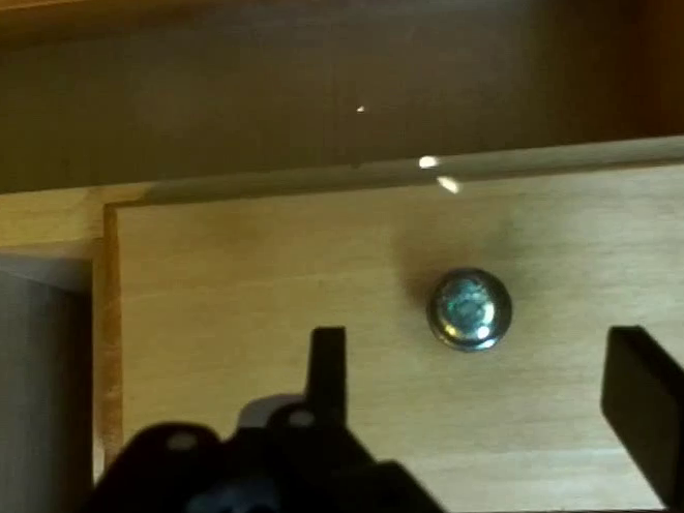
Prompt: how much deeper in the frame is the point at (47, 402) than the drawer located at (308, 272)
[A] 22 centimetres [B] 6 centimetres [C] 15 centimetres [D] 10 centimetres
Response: [D] 10 centimetres

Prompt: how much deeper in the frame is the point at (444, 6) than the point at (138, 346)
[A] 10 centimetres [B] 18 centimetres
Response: [B] 18 centimetres

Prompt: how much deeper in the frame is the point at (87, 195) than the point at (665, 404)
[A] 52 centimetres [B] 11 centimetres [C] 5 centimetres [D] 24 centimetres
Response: [B] 11 centimetres

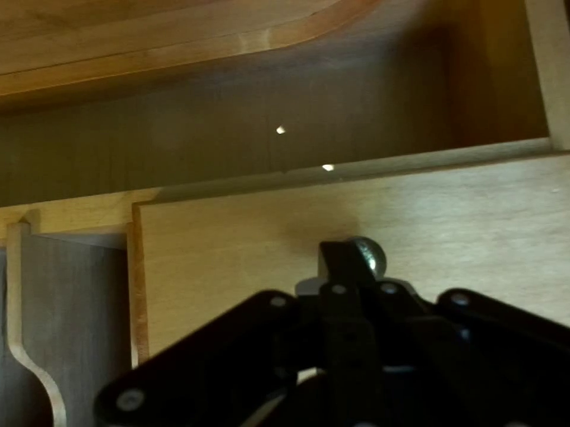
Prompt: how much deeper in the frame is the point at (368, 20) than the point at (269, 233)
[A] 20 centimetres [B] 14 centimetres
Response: [B] 14 centimetres

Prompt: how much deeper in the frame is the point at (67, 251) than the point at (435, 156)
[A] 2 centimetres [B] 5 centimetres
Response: [B] 5 centimetres

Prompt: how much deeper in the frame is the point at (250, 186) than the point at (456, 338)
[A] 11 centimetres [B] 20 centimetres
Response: [A] 11 centimetres

